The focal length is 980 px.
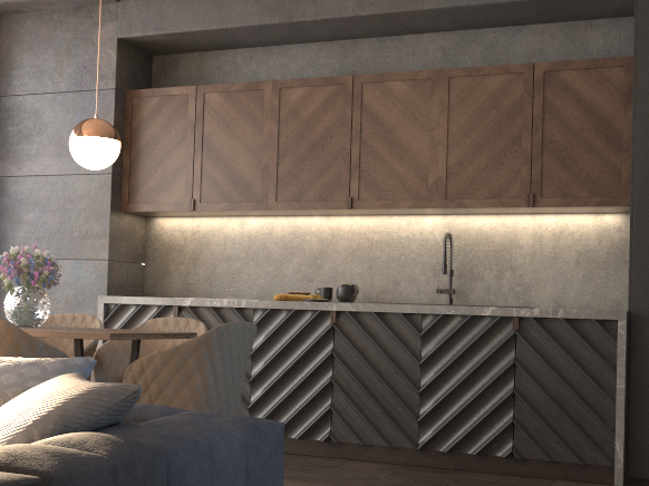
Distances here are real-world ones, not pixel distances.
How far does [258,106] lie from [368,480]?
8.75 feet

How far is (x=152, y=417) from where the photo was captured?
265 centimetres

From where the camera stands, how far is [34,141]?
7.04 metres

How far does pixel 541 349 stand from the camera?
5622 millimetres

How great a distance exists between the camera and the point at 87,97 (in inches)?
272

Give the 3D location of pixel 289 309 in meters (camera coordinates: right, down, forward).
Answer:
(-0.23, 0.42, 6.25)

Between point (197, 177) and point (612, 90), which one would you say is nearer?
point (612, 90)

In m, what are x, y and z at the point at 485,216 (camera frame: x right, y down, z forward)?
(1.02, -0.16, 6.36)

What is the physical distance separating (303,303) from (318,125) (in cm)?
119

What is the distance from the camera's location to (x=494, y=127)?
6039 millimetres

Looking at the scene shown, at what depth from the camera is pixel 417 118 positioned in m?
6.21

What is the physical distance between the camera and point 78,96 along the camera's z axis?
693 centimetres

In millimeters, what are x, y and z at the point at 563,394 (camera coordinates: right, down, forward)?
(1335, 847, 5561)

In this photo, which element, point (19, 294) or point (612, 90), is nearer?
point (19, 294)

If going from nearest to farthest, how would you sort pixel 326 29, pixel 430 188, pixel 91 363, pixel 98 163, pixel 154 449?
pixel 154 449
pixel 91 363
pixel 98 163
pixel 430 188
pixel 326 29

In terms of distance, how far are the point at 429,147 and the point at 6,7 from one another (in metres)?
3.26

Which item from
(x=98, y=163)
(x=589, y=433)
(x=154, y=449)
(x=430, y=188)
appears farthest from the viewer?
(x=430, y=188)

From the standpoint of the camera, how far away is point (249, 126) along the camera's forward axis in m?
6.61

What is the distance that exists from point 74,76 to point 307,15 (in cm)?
179

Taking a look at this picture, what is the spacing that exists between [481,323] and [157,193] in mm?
2459

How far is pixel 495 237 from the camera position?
6.33 m

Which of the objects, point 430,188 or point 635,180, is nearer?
point 635,180

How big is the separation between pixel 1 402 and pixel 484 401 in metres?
3.62
